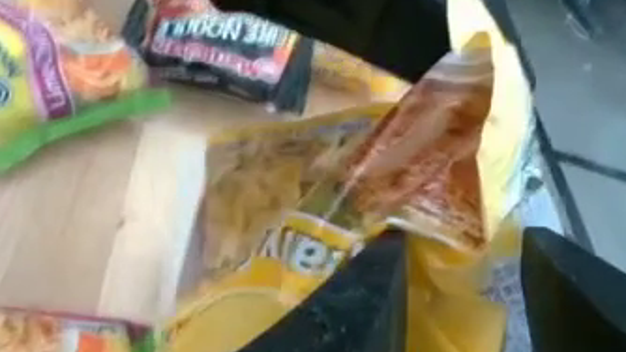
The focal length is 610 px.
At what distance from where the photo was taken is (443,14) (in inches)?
4.88

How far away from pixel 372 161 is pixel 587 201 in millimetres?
2310

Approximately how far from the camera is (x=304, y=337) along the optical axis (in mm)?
67

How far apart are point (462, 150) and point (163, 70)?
38.5 centimetres

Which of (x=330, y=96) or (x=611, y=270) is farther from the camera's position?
(x=330, y=96)

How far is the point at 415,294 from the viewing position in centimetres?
10.6

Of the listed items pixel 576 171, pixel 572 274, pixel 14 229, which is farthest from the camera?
pixel 576 171

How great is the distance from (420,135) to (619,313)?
55mm

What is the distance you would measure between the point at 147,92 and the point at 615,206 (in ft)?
7.275

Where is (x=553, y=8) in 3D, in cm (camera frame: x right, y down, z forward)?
(141.8, -98.9, 338.6)

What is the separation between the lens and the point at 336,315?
0.236ft

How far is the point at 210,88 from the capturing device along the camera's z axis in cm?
47.8

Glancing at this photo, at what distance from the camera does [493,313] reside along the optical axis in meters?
0.105

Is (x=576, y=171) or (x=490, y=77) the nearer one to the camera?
(x=490, y=77)

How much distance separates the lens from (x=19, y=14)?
417 mm

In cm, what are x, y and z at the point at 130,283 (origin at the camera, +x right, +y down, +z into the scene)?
(-10.0, 6.0, 36.2)

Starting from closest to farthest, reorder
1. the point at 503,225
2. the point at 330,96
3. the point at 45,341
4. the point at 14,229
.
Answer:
the point at 503,225, the point at 45,341, the point at 14,229, the point at 330,96

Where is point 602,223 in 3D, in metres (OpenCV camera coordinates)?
(1.068, 0.179, 2.124)

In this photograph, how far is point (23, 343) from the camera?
0.287 metres

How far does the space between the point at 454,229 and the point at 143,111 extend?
0.361 m

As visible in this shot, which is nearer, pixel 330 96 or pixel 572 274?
pixel 572 274

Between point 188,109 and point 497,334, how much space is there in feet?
1.298

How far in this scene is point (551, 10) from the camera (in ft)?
10.984
